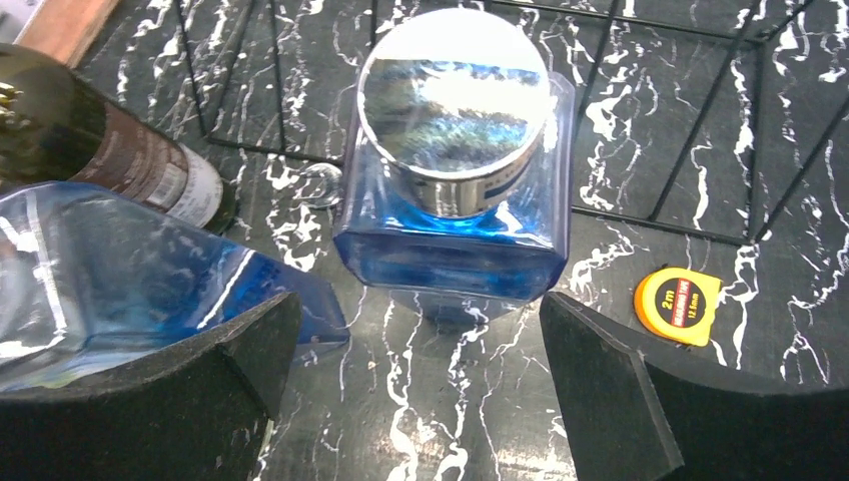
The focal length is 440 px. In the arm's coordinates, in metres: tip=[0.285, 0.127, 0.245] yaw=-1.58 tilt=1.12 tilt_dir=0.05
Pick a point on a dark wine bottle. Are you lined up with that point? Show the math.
Dark wine bottle: pixel (109, 150)
Going straight down, the gripper lands at: (419, 300)
Offset right in the picture ~ -0.190 m
Offset up in the picture ~ 0.098 m
Picture right, in the arm's axes = (cos(yaw), sin(yaw)) = (cos(-1.58), sin(-1.58)) = (-0.009, -1.000)
Picture up, in the arm's axes = (-sin(yaw), cos(yaw)) = (1.000, -0.009)
Move = offset right * picture right + offset up * picture up = -0.190 * (-0.009, -1.000) + 0.098 * (1.000, -0.009) = (0.100, 0.189) m
Goal = tip + move = (0.285, 0.127) + (0.100, 0.189) = (0.385, 0.316) m
Distance to move = sqrt(0.100**2 + 0.189**2) = 0.214 m
Lined up (within 0.02 m)? 0.214 >= 0.02, so no
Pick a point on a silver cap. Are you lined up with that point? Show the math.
Silver cap: pixel (451, 199)
Going straight down, the gripper lands at: (419, 300)
Offset right in the picture ~ 0.014 m
Offset up in the picture ~ 0.011 m
Picture right, in the arm's axes = (cos(yaw), sin(yaw)) = (cos(-1.58), sin(-1.58)) = (-0.009, -1.000)
Picture up, in the arm's axes = (-sin(yaw), cos(yaw)) = (1.000, -0.009)
Move = offset right * picture right + offset up * picture up = 0.014 * (-0.009, -1.000) + 0.011 * (1.000, -0.009) = (0.011, -0.014) m
Goal = tip + move = (0.285, 0.127) + (0.011, -0.014) = (0.296, 0.113) m
Distance to move = sqrt(0.011**2 + (-0.014)**2) = 0.018 m
Lined up (within 0.02 m)? 0.018 < 0.02, so yes
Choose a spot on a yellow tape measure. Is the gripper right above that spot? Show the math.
Yellow tape measure: pixel (678, 304)
Going straight down, the gripper lands at: (419, 300)
Offset right in the picture ~ 0.183 m
Offset up in the picture ~ 0.019 m
Picture right, in the arm's axes = (cos(yaw), sin(yaw)) = (cos(-1.58), sin(-1.58)) = (-0.009, -1.000)
Picture up, in the arm's axes = (-sin(yaw), cos(yaw)) = (1.000, -0.009)
Move = offset right * picture right + offset up * picture up = 0.183 * (-0.009, -1.000) + 0.019 * (1.000, -0.009) = (0.017, -0.183) m
Goal = tip + move = (0.285, 0.127) + (0.017, -0.183) = (0.302, -0.056) m
Distance to move = sqrt(0.017**2 + (-0.183)**2) = 0.184 m
Lined up (within 0.02 m)? 0.184 >= 0.02, so no
